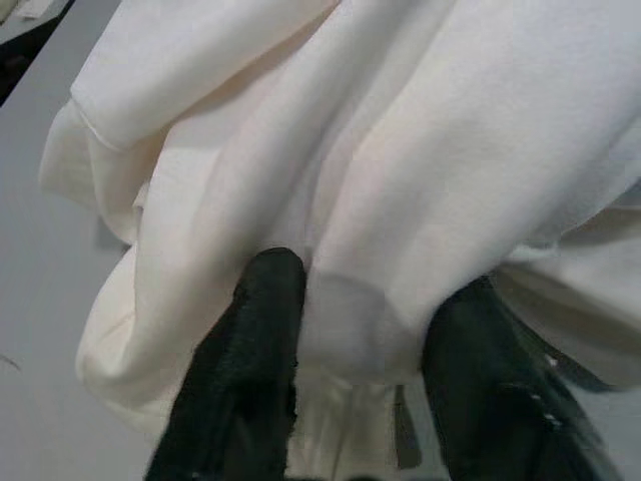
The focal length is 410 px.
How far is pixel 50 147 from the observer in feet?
0.506

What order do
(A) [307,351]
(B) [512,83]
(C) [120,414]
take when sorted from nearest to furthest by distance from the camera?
(B) [512,83] < (A) [307,351] < (C) [120,414]

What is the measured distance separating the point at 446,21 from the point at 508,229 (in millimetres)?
40

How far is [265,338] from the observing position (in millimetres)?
66

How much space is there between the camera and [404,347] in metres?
0.080

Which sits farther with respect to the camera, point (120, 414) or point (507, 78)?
point (120, 414)

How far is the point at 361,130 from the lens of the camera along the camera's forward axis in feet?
0.269

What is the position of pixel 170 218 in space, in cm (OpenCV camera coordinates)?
(-3.7, -0.6, 10.1)

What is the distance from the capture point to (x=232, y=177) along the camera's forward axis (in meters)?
0.088

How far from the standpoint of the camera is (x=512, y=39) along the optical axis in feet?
0.214

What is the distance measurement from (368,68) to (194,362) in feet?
0.206

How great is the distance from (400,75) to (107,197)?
0.116m

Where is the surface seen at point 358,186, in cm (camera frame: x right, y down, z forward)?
(0.7, -1.0, 7.7)

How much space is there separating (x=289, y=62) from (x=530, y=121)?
0.050 metres

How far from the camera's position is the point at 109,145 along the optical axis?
0.393ft

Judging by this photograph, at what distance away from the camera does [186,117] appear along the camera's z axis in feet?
0.359
